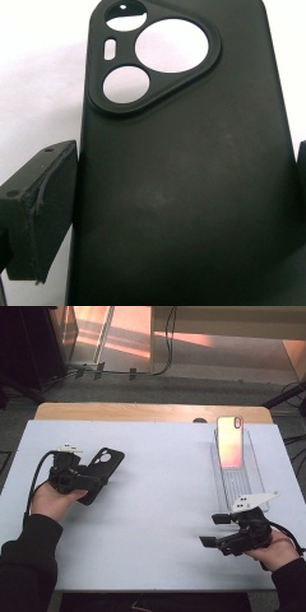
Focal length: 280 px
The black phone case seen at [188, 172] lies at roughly 8cm from the camera.
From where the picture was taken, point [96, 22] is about 11cm away.
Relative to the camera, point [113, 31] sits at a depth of 10cm.
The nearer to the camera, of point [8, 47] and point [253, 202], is point [253, 202].
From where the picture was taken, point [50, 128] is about 16cm away.
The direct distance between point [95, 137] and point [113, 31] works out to 4cm.
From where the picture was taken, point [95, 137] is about 9cm away.
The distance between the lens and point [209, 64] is 9cm.
